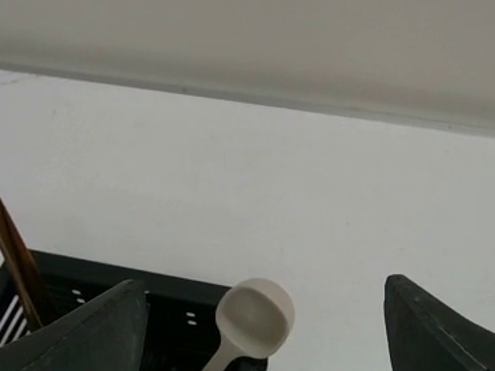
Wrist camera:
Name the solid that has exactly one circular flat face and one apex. A cone
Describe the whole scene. A cream, spoon-like utensil rises in front of a black slotted container near the bottom of the view, with thin brown sticks at the left edge. Most of the background is a plain white surface, with a beige-grey band across the top. Two dark gripper fingers reach in from the bottom corners.
Relative to where the hand is now, is the cream spoon at (x=251, y=322) left or right? left
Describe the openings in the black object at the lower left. It has rows of small, elongated slots through which lighter colour shows.
Which lies nearer to the arm's fingertips, the point at (x=173, y=359) or the point at (x=2, y=236)? point at (x=2, y=236)
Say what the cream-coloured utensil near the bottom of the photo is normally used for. Scooping, stirring or serving food
Is the gripper going to be short of the cream spoon at (x=251, y=322) even after moving 19 cm in the direction it points? no
